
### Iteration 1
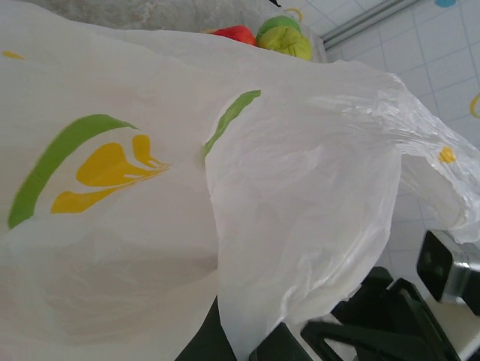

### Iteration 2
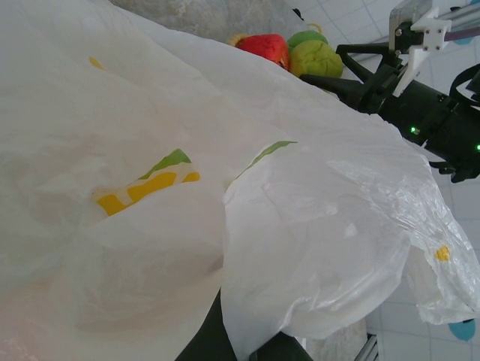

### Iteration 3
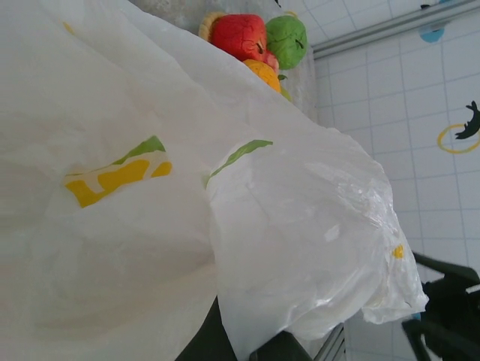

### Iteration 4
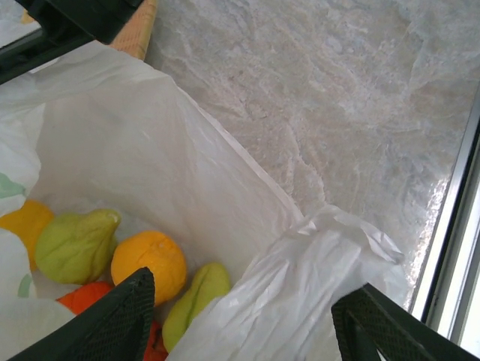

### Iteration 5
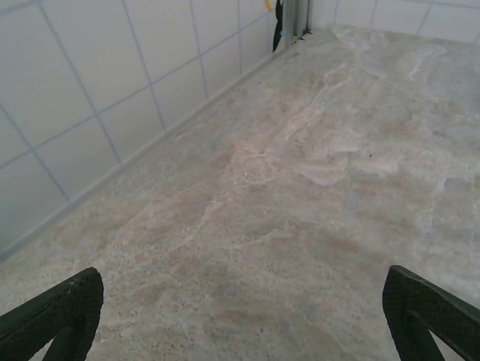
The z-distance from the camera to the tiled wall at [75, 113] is 26.7 cm.
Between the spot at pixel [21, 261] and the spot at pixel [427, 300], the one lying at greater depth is the spot at pixel [21, 261].
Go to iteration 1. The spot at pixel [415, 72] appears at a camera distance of 68.5 cm.
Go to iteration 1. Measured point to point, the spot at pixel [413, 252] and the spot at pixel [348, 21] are 59.5 cm apart.
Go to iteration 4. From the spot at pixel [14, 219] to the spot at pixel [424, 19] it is 47.6 cm.
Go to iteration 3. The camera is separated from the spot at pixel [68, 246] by 19.2 cm.
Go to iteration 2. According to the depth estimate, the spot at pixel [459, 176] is 30.4 cm from the camera.
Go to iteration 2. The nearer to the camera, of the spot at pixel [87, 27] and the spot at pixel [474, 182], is the spot at pixel [87, 27].
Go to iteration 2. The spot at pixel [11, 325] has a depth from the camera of 16.5 cm.
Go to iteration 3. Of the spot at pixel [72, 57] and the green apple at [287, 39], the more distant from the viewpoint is the green apple at [287, 39].
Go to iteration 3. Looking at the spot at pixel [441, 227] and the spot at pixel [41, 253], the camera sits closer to the spot at pixel [41, 253].
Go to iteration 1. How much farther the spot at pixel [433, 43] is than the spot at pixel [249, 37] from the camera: 30.7 cm.
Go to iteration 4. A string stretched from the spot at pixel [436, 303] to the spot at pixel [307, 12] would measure 33.4 cm.
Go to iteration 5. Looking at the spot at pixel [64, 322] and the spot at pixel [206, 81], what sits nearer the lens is the spot at pixel [64, 322].
